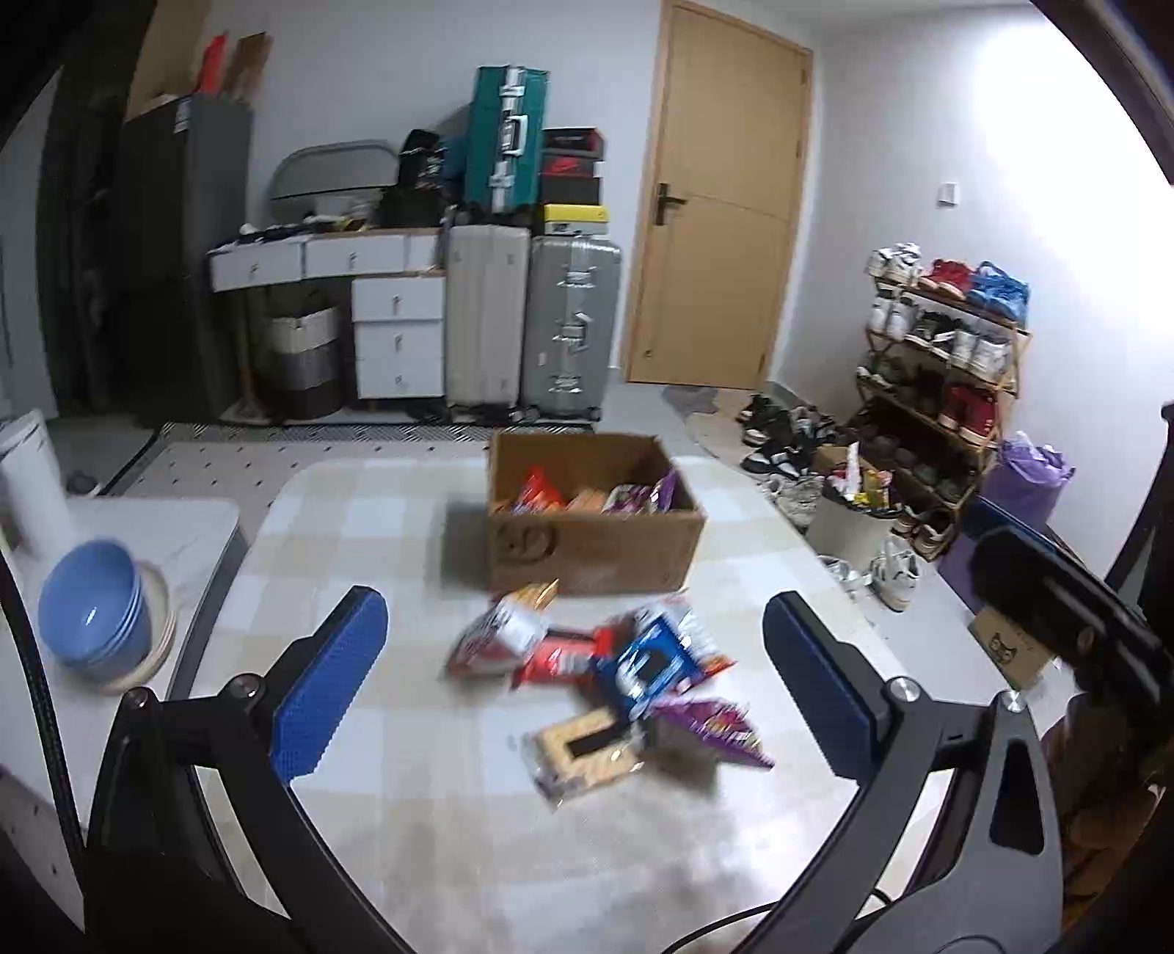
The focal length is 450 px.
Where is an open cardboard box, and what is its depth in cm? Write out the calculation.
Position in the image: (594, 548)
Endpoints: (486, 514), (702, 514)
Apparent size = 702 - 486 = 216 px
True size ~ 21.3 cm
Distance from the camera = focal length * true size / apparent size = 450 * 21.3 / 216 = 44.4 cm
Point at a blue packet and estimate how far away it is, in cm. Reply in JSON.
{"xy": [651, 671], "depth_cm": 35.2}
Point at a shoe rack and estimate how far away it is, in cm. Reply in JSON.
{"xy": [940, 353], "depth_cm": 131.7}
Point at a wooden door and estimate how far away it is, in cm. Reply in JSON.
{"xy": [722, 197], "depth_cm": 226.8}
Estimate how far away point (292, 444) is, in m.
1.701
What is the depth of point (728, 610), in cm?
48.3
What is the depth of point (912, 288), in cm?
143.5
